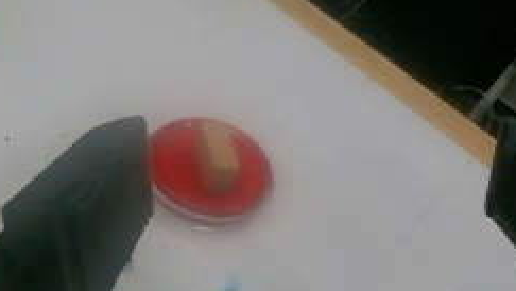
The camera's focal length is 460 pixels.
longest dimension the wooden block at pixel column 217, row 153 About 40 millimeters.
What is the distance between the camera and the wooden block at pixel column 217, row 153? About 250 millimeters.
Give the depth of the red dish at pixel column 211, row 209 relative to the camera. About 249 millimeters.
